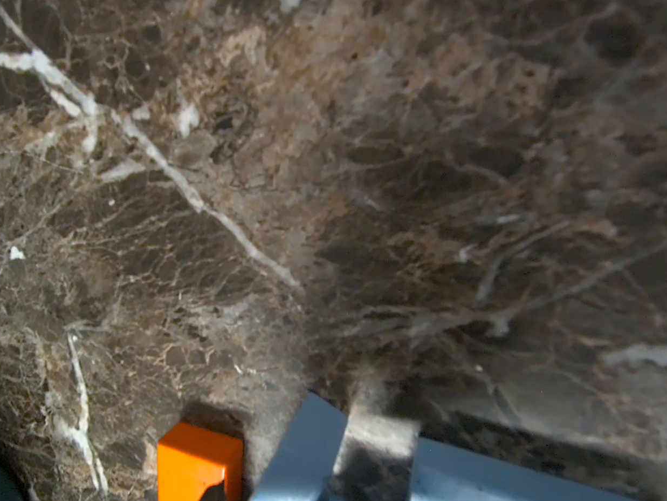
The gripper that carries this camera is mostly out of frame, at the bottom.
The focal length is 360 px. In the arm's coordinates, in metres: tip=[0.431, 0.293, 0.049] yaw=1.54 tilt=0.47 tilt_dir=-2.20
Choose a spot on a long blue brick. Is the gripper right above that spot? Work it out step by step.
Long blue brick: at (297, 474)
Going straight down, the gripper lands at: (284, 492)
Error right in the picture ≈ 0.003 m
Error up in the picture ≈ 0.005 m
Picture right, in the arm's axes = (cos(yaw), sin(yaw)) = (cos(1.54), sin(1.54)) = (0.031, 1.000)
Picture up, in the arm's axes = (-sin(yaw), cos(yaw)) = (-1.000, 0.031)
Move = error right × picture right + error up × picture up = 0.003 × (0.031, 1.000) + 0.005 × (-1.000, 0.031) = (-0.005, 0.003) m
New position = tip + move = (0.431, 0.293) + (-0.005, 0.003) = (0.426, 0.296) m
Distance to move = √((-0.005)² + 0.003²) = 0.006 m
Lined up (within 0.02 m)? 0.006 < 0.02, so yes
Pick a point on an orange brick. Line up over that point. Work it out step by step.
Orange brick: at (197, 454)
Going straight down, the gripper lands at: (284, 492)
Error right in the picture ≈ -0.038 m
Error up in the picture ≈ -0.009 m, after correcting for the viewing angle (in raw pixels, the point is above the landing spot)
Picture right, in the arm's axes = (cos(yaw), sin(yaw)) = (cos(1.54), sin(1.54)) = (0.031, 1.000)
Picture up, in the arm's axes = (-sin(yaw), cos(yaw)) = (-1.000, 0.031)
Move = error right × picture right + error up × picture up = -0.038 × (0.031, 1.000) + (-0.009) × (-1.000, 0.031) = (0.008, -0.038) m
New position = tip + move = (0.431, 0.293) + (0.008, -0.038) = (0.439, 0.255) m
Distance to move = √(0.008² + (-0.038)²) = 0.039 m
Lined up to begin with (within 0.02 m)? 0.039 ≥ 0.02, so no
